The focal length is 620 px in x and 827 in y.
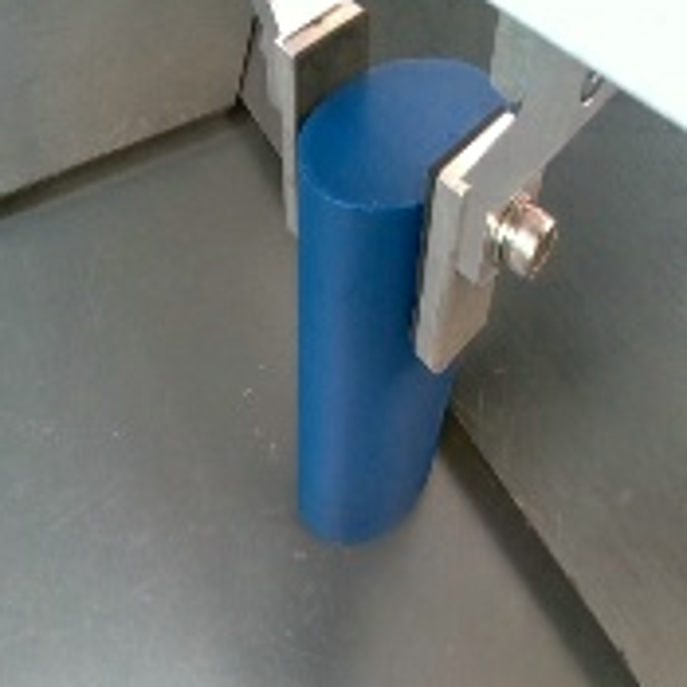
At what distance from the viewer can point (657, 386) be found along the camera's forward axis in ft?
0.573

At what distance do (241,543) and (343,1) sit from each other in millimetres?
120

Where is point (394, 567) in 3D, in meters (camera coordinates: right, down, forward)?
(0.016, 0.053, 0.190)

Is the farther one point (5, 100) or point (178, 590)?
point (5, 100)

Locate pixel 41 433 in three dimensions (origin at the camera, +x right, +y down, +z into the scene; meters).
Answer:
(-0.102, 0.023, 0.206)

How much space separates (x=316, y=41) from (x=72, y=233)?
159 mm

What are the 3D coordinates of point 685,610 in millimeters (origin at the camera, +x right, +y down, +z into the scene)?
(92, 54, 162)

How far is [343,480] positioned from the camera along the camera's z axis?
0.180 metres

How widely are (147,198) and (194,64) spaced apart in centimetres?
5.3

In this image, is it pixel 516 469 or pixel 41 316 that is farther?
pixel 41 316

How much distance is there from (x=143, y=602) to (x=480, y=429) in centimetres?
11.3

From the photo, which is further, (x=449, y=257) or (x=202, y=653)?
(x=202, y=653)

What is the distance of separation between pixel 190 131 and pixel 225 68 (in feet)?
0.090

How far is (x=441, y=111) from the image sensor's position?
143 mm

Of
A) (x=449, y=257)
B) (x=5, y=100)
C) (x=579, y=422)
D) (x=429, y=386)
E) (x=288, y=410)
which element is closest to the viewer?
(x=449, y=257)

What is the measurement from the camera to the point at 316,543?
0.632ft

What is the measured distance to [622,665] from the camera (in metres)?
0.178

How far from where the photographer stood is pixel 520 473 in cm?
19.2

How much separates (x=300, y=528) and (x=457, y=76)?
11.0cm

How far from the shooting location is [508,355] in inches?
7.87

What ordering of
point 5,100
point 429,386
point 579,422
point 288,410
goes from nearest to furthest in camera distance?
point 429,386, point 579,422, point 288,410, point 5,100

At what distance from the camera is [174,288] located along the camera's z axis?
0.799 feet

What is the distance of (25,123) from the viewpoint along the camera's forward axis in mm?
255
